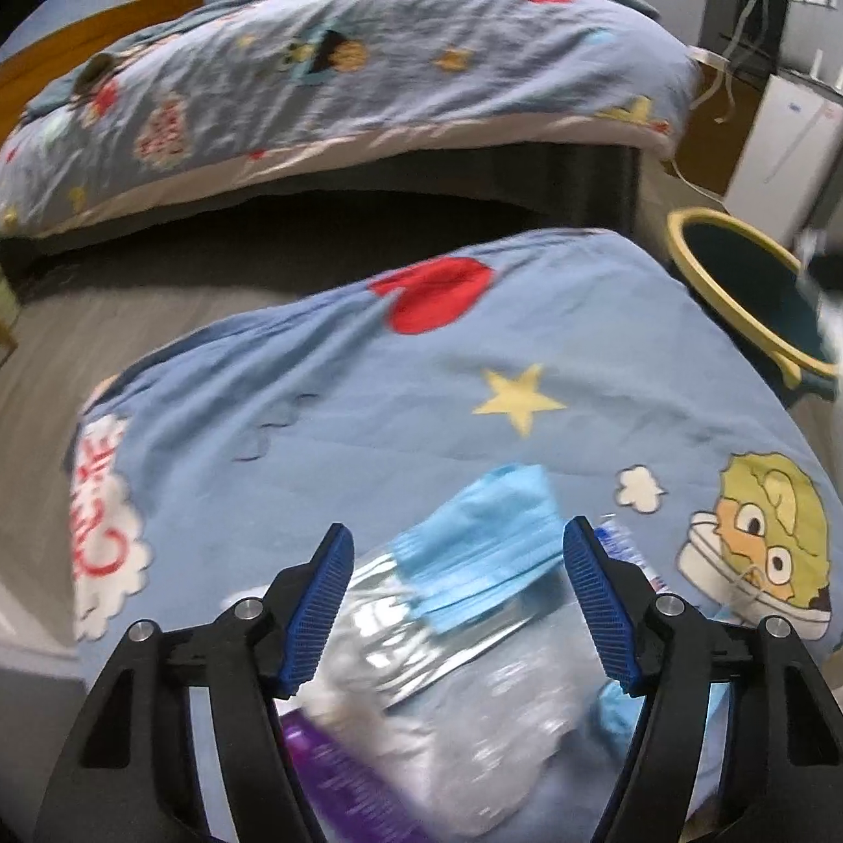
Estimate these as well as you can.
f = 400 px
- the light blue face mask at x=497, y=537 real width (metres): 0.050
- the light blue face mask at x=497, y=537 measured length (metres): 0.073
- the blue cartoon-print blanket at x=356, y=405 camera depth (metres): 0.229
